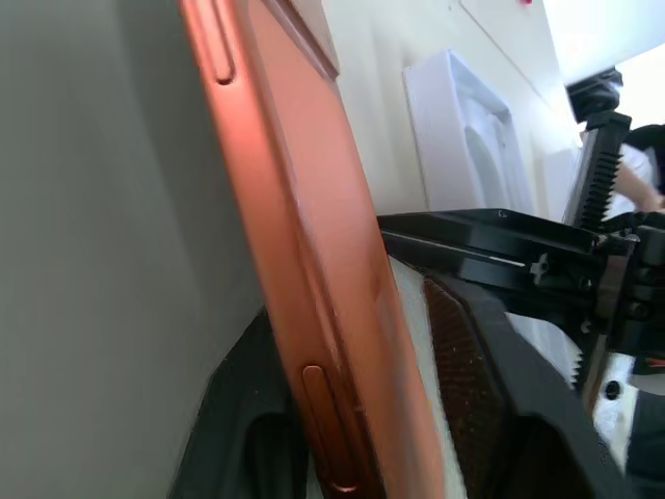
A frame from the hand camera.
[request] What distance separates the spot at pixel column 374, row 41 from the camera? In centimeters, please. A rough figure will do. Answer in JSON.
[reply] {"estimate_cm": 17}
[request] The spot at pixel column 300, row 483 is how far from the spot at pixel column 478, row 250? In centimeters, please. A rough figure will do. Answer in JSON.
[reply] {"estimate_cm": 9}
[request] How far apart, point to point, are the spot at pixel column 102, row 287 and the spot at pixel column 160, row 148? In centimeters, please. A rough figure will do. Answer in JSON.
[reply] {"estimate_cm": 3}
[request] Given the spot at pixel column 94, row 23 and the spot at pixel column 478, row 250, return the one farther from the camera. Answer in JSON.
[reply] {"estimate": "spot at pixel column 478, row 250"}
